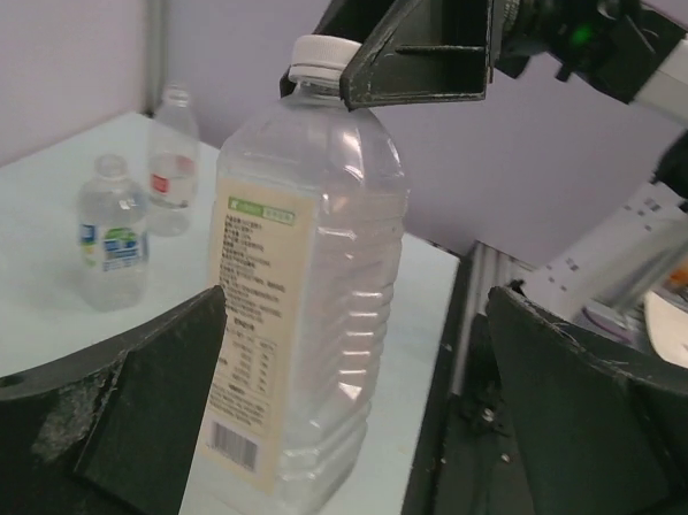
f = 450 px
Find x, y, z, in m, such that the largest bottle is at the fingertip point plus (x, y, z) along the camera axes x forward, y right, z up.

(0.027, -0.017, 0.040)

